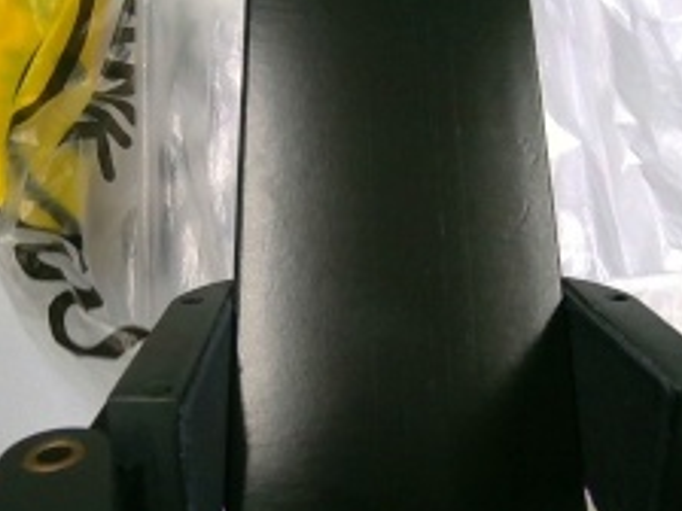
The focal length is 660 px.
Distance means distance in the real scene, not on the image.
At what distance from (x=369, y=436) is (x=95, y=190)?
0.16 meters

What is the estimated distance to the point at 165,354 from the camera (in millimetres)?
77

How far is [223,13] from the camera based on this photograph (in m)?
0.25

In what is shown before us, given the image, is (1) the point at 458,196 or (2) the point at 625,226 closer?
(1) the point at 458,196

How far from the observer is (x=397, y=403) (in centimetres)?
8.7

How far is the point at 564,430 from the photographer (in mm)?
87

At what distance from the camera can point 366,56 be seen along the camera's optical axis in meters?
0.11

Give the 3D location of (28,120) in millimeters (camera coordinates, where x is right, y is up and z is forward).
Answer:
(-99, 43, 211)

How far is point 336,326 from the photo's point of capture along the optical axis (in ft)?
0.30

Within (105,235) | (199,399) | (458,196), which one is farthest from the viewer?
(105,235)

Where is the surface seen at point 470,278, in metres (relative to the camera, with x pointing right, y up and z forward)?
(0.018, -0.003, 0.093)

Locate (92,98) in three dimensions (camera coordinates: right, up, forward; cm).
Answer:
(-8.4, 5.3, 22.6)

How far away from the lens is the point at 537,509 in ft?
0.27

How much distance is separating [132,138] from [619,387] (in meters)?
0.19

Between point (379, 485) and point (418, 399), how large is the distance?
0.01m

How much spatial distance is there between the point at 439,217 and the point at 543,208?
0.02 m

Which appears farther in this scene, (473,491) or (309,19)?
(309,19)

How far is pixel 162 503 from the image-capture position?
0.07 meters

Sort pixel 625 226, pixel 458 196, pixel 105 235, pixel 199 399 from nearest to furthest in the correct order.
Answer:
1. pixel 199 399
2. pixel 458 196
3. pixel 105 235
4. pixel 625 226

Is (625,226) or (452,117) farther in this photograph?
(625,226)

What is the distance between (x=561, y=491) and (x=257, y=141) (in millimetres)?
65

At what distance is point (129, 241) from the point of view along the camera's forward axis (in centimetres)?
22.3

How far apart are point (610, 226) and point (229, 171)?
14.3 cm
